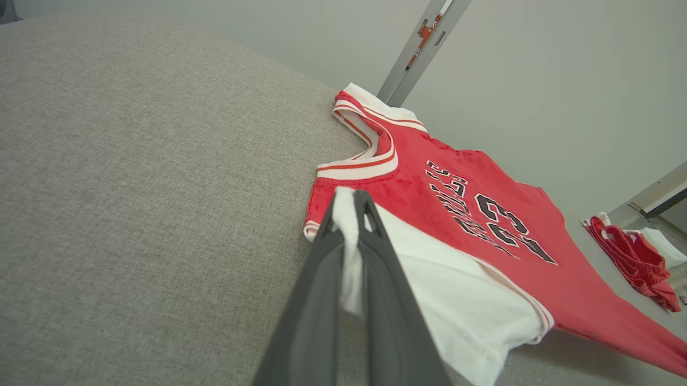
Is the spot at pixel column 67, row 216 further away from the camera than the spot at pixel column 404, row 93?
Nope
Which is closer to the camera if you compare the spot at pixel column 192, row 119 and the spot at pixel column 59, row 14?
The spot at pixel column 192, row 119
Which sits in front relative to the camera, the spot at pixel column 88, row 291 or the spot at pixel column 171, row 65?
The spot at pixel column 88, row 291
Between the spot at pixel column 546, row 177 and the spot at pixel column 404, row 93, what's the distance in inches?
About 23.4 inches
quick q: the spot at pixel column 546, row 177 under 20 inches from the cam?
Nope
